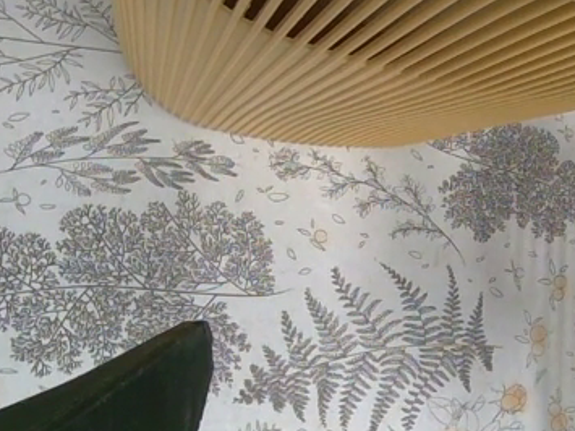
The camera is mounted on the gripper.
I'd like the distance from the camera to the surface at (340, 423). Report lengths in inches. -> about 15.3 inches
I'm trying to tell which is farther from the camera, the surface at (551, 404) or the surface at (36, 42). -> the surface at (551, 404)
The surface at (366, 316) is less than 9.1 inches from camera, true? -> no
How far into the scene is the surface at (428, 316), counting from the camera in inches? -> about 16.0 inches
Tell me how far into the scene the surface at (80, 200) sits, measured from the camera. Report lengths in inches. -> about 14.4 inches
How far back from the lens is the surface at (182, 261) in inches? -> about 14.8 inches
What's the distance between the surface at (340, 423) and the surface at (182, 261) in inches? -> about 4.9 inches
